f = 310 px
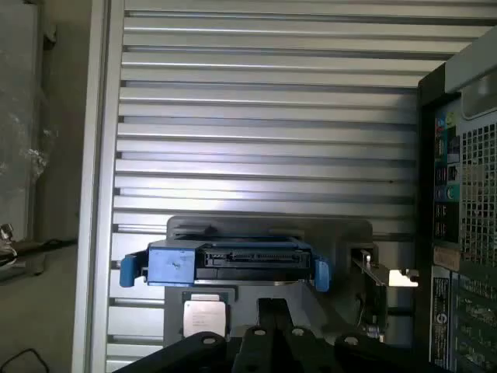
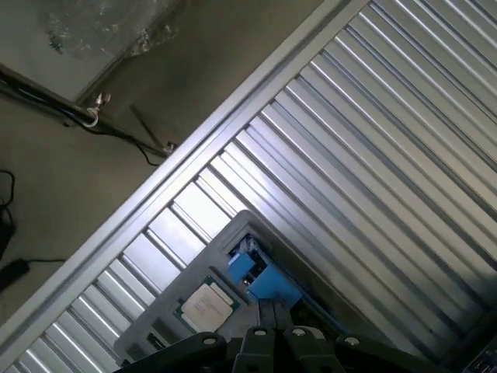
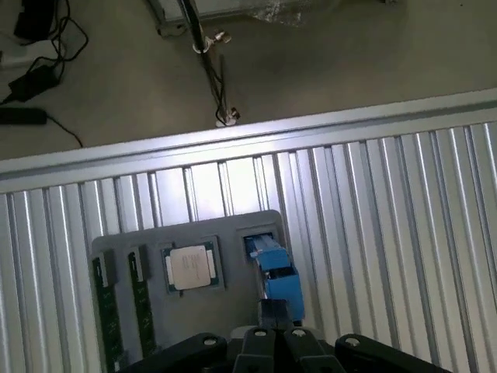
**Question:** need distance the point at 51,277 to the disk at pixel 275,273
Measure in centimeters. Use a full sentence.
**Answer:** The point at 51,277 and the disk at pixel 275,273 sit about 28.0 centimeters from each other.

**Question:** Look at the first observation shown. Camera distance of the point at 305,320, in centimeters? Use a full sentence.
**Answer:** The camera is separated from the point at 305,320 by 31.2 centimeters.

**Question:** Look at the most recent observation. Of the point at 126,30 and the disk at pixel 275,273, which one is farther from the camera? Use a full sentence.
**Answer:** Comparing the disk at pixel 275,273 with the point at 126,30, the object at greater depth is the point at 126,30.

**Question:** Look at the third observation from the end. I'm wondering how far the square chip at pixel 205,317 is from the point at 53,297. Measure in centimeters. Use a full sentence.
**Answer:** The estimated distance from the square chip at pixel 205,317 to the point at 53,297 is 116.3 centimeters.

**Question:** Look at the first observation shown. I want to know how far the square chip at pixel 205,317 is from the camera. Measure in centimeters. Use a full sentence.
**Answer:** The camera sees the square chip at pixel 205,317 at a depth of 30.3 centimeters.

